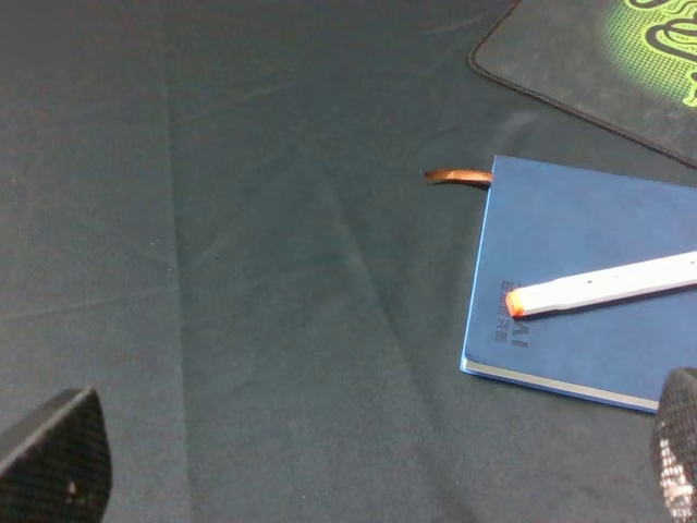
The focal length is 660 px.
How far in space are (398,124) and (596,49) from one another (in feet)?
0.560

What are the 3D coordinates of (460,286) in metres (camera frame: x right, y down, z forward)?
(0.064, 0.012, 0.397)

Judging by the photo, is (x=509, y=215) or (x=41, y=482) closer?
(x=41, y=482)

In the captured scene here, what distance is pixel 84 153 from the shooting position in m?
0.456

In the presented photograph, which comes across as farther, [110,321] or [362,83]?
[362,83]

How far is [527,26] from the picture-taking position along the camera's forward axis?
20.62 inches

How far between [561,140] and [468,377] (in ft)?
0.639

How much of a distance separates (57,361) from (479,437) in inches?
9.27

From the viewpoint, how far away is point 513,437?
348 mm

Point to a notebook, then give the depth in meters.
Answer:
(588, 218), 0.408 meters

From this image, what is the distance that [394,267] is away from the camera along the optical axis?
40.4cm

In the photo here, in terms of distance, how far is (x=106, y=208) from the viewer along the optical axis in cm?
43.0

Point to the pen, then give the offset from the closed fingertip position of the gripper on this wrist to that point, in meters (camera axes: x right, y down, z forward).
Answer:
(610, 284), offset (0.140, -0.019, 0.247)

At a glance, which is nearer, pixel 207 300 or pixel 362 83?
pixel 207 300

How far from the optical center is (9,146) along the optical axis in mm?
459

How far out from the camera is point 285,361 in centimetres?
37.1

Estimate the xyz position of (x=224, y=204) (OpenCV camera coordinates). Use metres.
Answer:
(-0.084, -0.040, 0.432)

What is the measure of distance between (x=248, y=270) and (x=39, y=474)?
1.034ft

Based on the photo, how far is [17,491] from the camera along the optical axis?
0.286 feet
